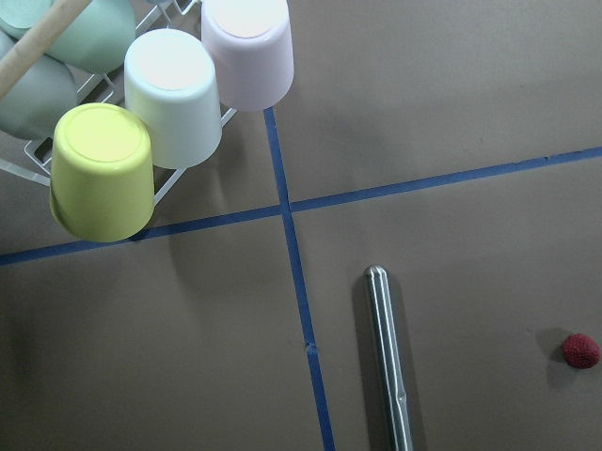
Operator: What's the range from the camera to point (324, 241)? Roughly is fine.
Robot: ~42 centimeters
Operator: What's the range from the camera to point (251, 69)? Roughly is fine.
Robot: ~31 centimeters
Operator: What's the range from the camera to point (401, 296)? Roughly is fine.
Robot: ~42 centimeters
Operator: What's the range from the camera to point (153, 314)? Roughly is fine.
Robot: ~41 centimeters
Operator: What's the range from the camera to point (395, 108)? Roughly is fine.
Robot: ~44 centimeters
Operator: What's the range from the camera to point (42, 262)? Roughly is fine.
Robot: ~42 centimeters
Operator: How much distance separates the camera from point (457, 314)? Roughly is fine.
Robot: ~42 centimeters
